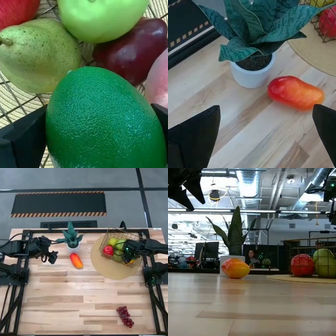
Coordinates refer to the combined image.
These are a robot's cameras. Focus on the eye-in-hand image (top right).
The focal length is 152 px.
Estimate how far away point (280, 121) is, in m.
0.329
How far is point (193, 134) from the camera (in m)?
0.069
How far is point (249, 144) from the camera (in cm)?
30.9
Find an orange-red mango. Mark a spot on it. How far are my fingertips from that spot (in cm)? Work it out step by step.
Where the fingertips would meet: at (266, 112), depth ≈ 11.0 cm
Orange-red mango: at (296, 91), depth ≈ 29.8 cm
Ahead = object depth − fingertip depth = 29.8 − 11.0 = 18.8 cm
Right of the fingertips ≈ 7.5 cm
Down from the fingertips ≈ -0.7 cm
Straight-line distance = √(ahead² + right² + down²) = √(18.8² + 7.5² + (-0.7)²) = 20.3 cm
